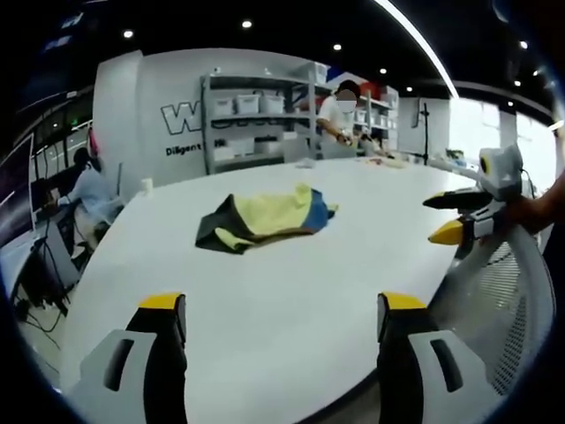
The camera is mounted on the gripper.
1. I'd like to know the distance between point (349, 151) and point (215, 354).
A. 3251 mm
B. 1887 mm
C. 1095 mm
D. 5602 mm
B
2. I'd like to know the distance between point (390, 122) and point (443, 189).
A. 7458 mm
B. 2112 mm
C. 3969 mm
C
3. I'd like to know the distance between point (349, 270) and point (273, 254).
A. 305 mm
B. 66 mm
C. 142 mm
C
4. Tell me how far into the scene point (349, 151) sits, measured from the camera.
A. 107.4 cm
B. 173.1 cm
B
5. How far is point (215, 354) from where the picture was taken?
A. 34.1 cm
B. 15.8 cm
B
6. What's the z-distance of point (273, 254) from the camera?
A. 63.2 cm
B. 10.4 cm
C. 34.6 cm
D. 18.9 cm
C
